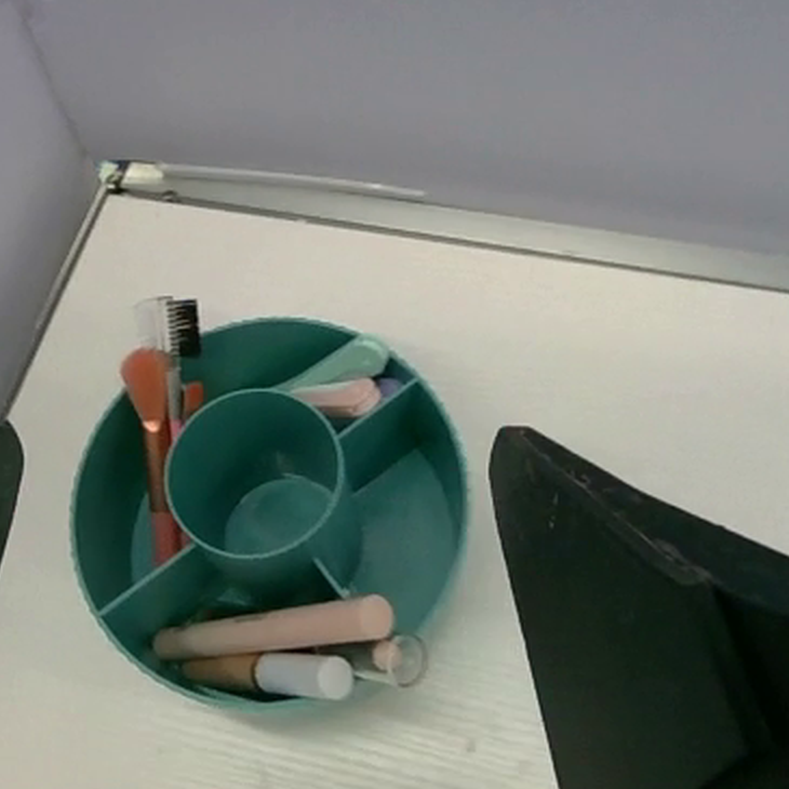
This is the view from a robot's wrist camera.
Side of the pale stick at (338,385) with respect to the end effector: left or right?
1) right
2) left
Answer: 1
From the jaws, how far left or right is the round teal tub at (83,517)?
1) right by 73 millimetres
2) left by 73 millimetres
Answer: 2
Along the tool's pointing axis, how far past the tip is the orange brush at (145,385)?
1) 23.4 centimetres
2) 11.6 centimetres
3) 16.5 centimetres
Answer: 2
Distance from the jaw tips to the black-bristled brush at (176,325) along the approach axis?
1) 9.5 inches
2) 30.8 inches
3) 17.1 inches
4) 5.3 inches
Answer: 4
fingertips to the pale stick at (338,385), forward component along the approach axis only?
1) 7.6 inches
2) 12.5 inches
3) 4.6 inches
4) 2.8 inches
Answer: 3
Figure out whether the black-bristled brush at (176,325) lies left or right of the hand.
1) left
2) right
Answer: 1
